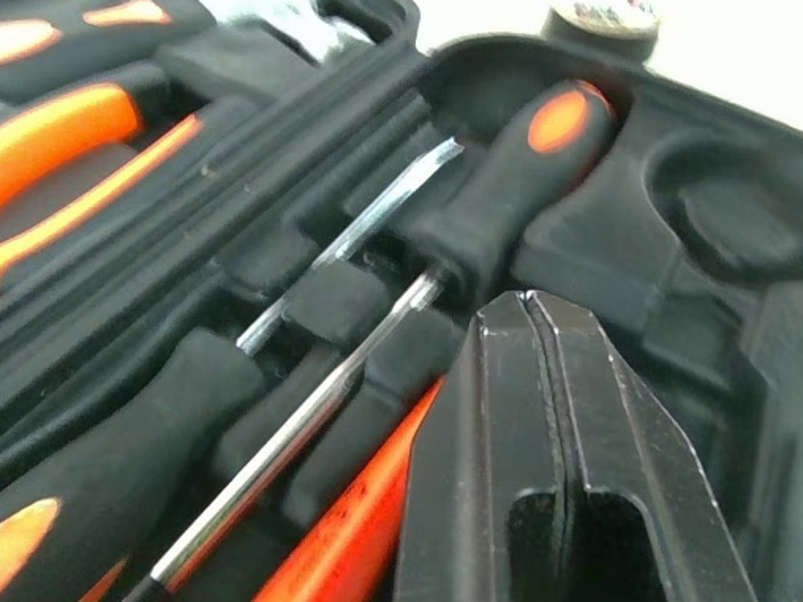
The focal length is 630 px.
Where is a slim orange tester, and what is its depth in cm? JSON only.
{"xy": [343, 534], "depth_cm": 9.1}
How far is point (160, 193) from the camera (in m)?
0.129
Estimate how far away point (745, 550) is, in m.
0.094
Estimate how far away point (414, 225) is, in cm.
13.3
